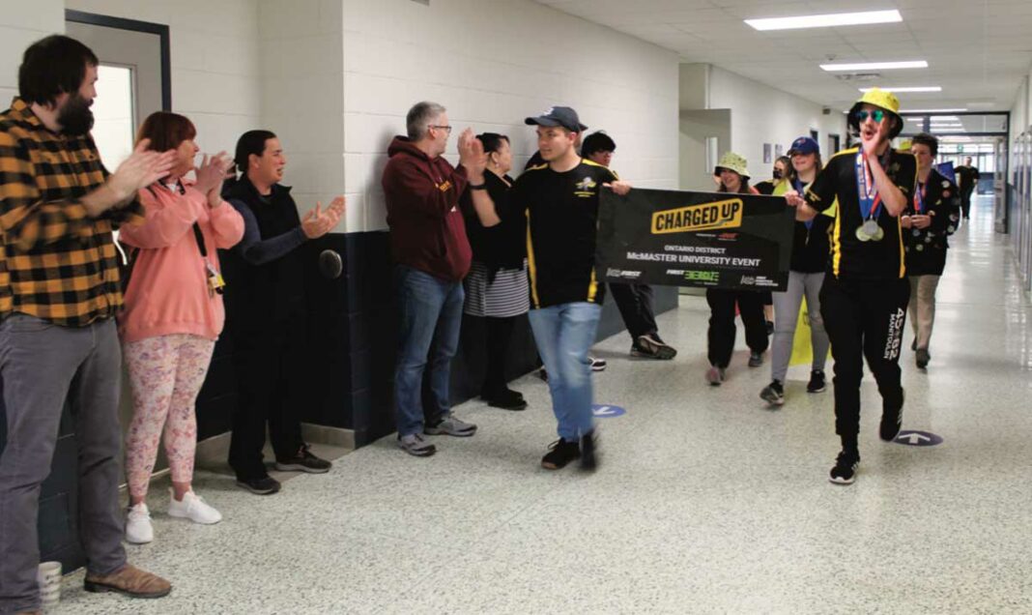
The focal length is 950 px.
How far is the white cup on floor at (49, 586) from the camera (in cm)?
308.0
